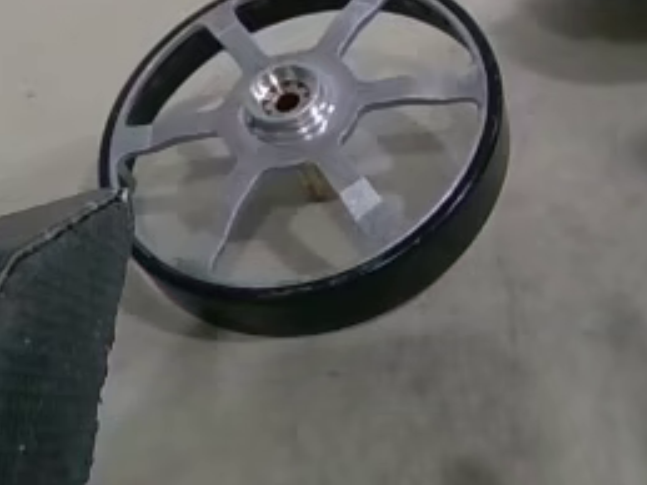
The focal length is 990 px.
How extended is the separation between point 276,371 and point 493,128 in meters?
0.059

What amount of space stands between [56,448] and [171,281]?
9.6 centimetres

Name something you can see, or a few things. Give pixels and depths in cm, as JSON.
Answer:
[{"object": "rotor", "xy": [301, 148], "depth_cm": 18.5}]

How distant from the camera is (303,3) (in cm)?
20.5

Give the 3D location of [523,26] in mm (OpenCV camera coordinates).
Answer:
(51, -55, 243)

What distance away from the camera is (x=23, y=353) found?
0.077m

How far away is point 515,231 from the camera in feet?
0.626

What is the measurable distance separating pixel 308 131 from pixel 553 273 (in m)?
0.053

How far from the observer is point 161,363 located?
18.3cm

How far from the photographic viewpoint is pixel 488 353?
170mm

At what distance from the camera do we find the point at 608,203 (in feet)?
0.629

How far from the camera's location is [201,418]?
172mm

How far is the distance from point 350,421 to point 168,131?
6.9 centimetres

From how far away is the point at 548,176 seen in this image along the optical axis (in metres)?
0.200

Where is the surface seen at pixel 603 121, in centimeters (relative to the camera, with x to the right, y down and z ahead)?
(6.2, -2.7, 21.0)

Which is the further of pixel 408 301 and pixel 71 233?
pixel 408 301

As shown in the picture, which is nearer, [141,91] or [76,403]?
[76,403]

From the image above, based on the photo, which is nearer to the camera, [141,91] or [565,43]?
[141,91]
